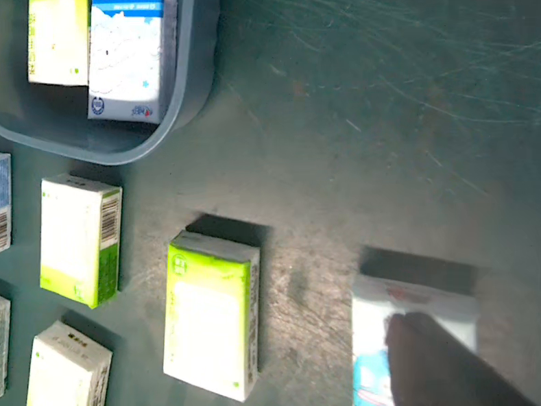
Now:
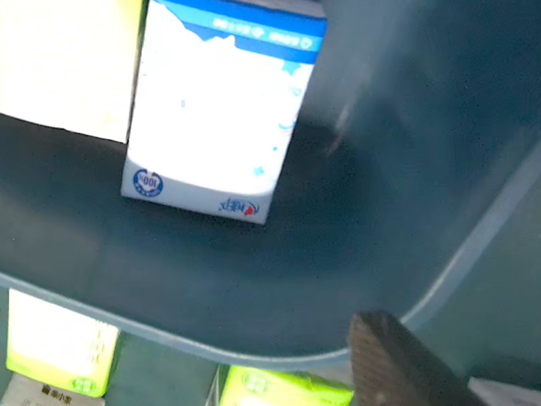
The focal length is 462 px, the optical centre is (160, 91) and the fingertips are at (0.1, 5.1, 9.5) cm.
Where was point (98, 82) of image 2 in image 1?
[73, 53]
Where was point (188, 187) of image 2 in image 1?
[114, 102]
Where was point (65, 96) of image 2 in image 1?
[60, 64]
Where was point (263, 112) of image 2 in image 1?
[141, 48]
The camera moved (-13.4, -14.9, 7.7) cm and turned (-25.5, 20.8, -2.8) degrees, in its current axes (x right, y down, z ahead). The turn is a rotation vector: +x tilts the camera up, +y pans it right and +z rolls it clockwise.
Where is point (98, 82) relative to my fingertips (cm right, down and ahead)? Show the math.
Same point in image 1: (73, 53)
Lens distortion: small
With the camera's turn undone = (73, 53) rotated by (25.5, -20.8, 2.8) degrees = (-152, -220)
Shift in y = -220 − 82 = -302 px
Pixels from centre = -220 − 91 = -311 px
Depth = (focal length × move down − pixels from centre × move ahead) ÷ shift = (462 × (-14.9) − (-311) × 7.7) ÷ (-302) = (-6883.8 − (-2394.7)) ÷ (-302) = -4489.1 ÷ (-302) = 14.9 cm
Right of the camera = (x − centre x) × depth ÷ focal length = (98 − 160) × 14.9 ÷ 462 = -2.0 cm
Down from the camera = (y − centre y) × depth ÷ focal length = (82 − 91) × 14.9 ÷ 462 = -0.3 cm
From the fingertips = (right, down, depth) − fingertips = (-2.0, -0.3, 14.9) − (0.1, 5.1, 9.5) = (-2.1, -5.4, 5.4) cm
Would closing now pinch that exact spot? no
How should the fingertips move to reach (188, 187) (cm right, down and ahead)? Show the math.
Same point in image 1: (114, 102)
Lens distortion: small
With the camera's turn undone = (114, 102) rotated by (25.5, -20.8, 2.8) degrees = (-83, -139)
Shift in y = -139 − 187 = -326 px
Pixels from centre = -139 − 91 = -230 px
Depth = (focal length × move down − pixels from centre × move ahead) ÷ shift = (462 × (-14.9) − (-230) × 7.7) ÷ (-326) = (-6883.8 − (-1771)) ÷ (-326) = -5112.8 ÷ (-326) = 15.7 cm
Right of the camera ≈ 0.9 cm
Down from the camera ≈ 3.1 cm
From the fingertips = (right, down, depth) − fingertips = (0.9, 3.1, 15.7) − (0.1, 5.1, 9.5) = (0.8, -2.0, 6.2) cm
Would closing now pinch that exact spot? no
